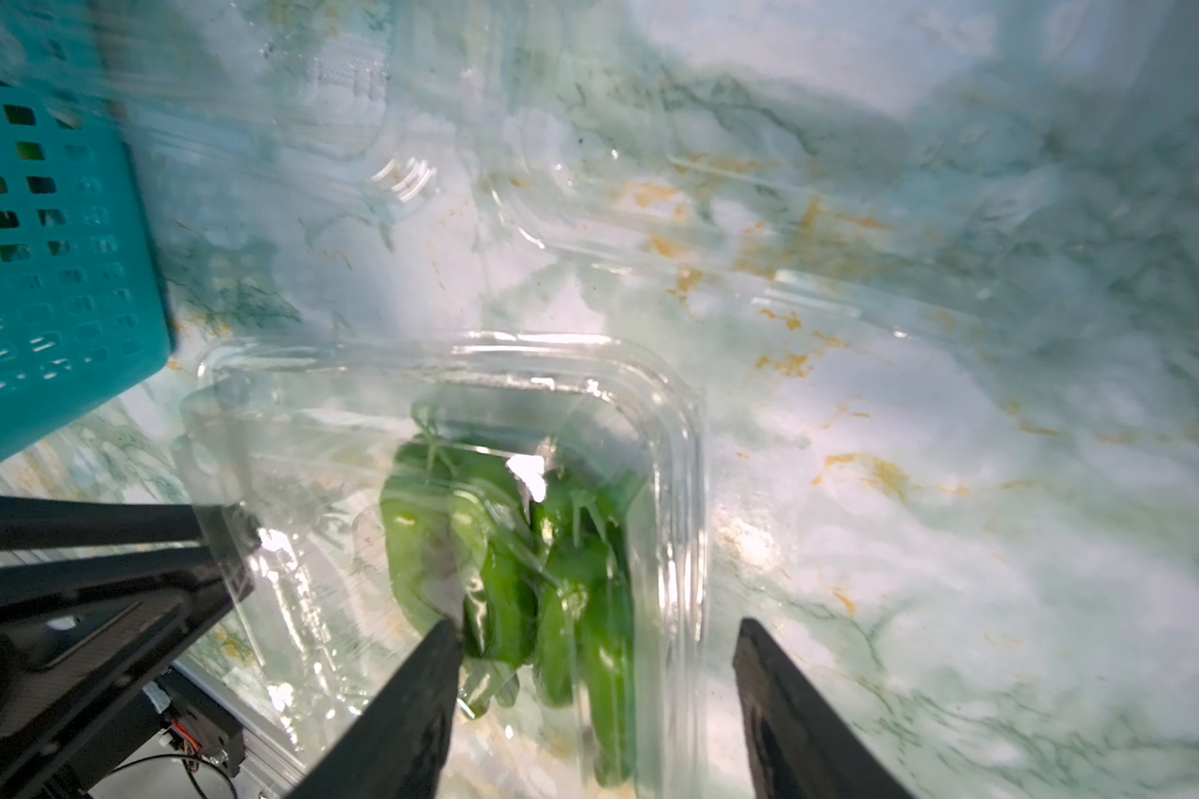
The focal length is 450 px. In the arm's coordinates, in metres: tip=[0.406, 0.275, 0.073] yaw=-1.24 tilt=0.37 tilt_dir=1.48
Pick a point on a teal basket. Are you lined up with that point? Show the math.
Teal basket: at (73, 289)
Spot straight below the gripper: (645, 498)
Gap right in the picture ~ -0.220 m
Gap up in the picture ~ 0.058 m
Picture right, in the arm's axes = (cos(yaw), sin(yaw)) = (cos(-1.24), sin(-1.24)) = (0.325, -0.946)
Picture up, in the arm's axes = (-sin(yaw), cos(yaw)) = (0.946, 0.325)
Move = gap right * picture right + gap up * picture up = -0.220 * (0.325, -0.946) + 0.058 * (0.946, 0.325) = (-0.017, 0.227) m
Goal = tip + move = (0.406, 0.275) + (-0.017, 0.227) = (0.389, 0.502) m
Distance to move = sqrt((-0.017)**2 + 0.227**2) = 0.228 m
Lined up (within 0.02 m)? 0.228 >= 0.02, so no
